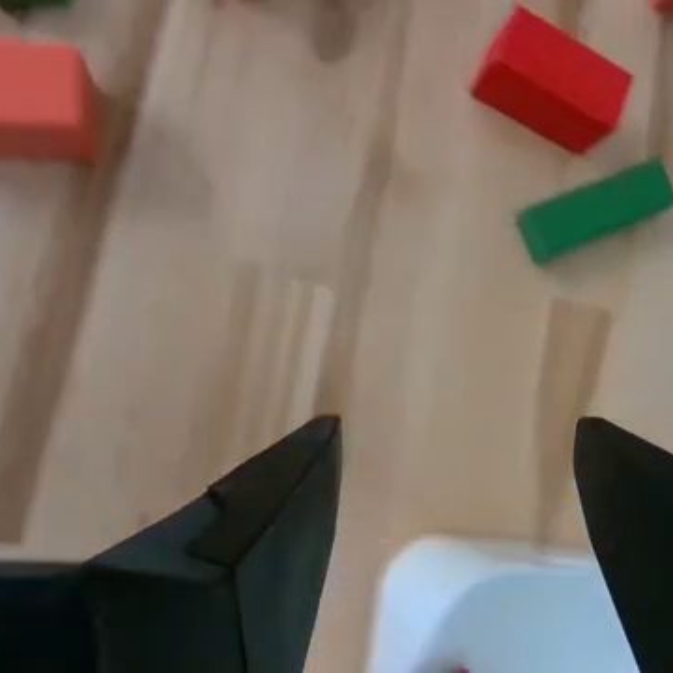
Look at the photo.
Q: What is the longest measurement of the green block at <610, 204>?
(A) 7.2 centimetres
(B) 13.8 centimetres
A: A
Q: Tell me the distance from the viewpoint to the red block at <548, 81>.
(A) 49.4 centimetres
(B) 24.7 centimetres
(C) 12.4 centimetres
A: B
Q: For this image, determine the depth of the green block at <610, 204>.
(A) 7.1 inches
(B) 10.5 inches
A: B
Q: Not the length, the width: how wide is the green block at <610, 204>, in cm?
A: 2.3 centimetres
